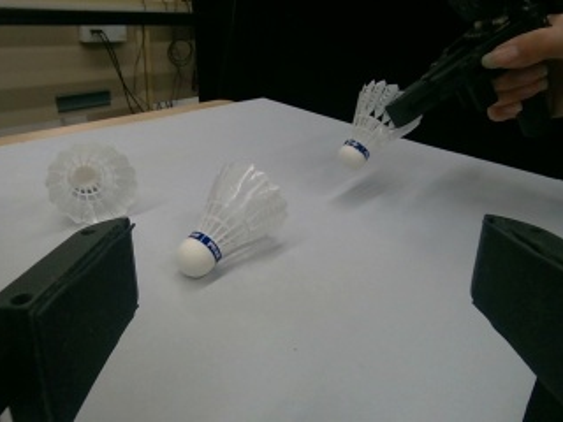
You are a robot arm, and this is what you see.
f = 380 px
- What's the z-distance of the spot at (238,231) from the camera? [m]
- about 0.255 meters
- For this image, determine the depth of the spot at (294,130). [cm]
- about 54.3 centimeters
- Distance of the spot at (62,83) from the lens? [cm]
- about 134.7 centimeters
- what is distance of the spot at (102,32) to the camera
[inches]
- about 53.1 inches
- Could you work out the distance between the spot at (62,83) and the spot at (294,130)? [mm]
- about 1198 millimeters
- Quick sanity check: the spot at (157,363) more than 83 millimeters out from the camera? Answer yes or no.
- yes
